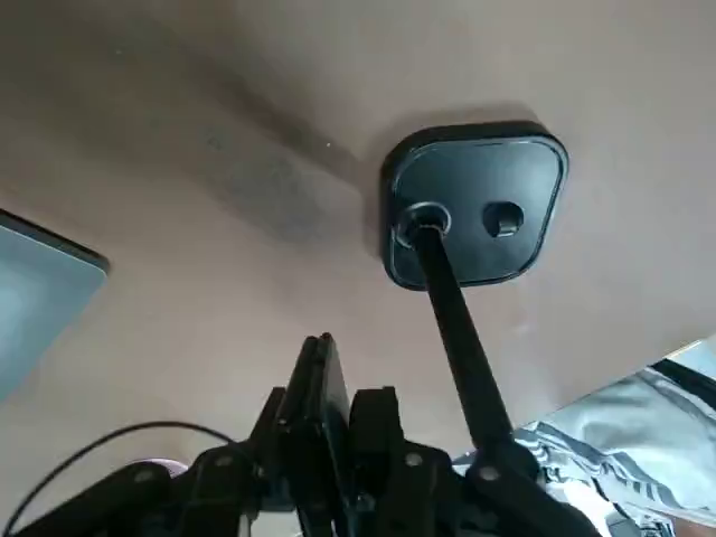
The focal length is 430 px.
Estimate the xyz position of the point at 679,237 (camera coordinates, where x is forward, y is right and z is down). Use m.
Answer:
(0.375, 0.278, -0.031)

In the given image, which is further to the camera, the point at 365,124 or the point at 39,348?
the point at 39,348

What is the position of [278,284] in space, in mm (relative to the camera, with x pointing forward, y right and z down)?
(333, -64, 9)

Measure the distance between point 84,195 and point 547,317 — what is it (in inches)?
15.65

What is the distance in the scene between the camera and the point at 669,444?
621 millimetres

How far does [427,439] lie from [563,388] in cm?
18.5

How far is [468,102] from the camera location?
0.26m

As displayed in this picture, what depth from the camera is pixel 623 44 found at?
247 mm

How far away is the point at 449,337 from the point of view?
22.3cm

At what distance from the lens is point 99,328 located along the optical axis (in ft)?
1.09

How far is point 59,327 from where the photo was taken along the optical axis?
0.31m

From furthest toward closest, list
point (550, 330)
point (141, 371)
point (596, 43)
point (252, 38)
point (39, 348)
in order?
point (550, 330) > point (141, 371) > point (39, 348) > point (596, 43) > point (252, 38)

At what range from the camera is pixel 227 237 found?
295 millimetres

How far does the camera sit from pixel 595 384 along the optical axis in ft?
1.80

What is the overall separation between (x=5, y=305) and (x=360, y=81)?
0.28m

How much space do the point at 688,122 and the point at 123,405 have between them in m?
0.52

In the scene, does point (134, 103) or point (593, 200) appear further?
point (593, 200)

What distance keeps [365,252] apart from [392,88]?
121 mm

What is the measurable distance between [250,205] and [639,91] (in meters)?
0.26

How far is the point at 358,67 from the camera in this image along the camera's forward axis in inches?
9.14

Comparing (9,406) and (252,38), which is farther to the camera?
(9,406)

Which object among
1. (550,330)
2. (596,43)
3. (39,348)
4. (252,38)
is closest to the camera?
(252,38)

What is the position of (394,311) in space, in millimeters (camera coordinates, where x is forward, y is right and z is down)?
(380, 29, 34)
